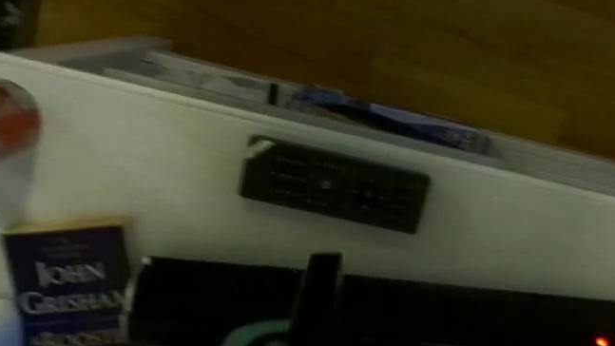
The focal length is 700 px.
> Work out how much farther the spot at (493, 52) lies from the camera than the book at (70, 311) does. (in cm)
55.9 centimeters
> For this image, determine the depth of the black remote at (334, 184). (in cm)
61.3 centimeters
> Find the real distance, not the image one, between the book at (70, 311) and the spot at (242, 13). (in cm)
71.4 centimeters
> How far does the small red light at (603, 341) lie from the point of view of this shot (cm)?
55.7 centimeters
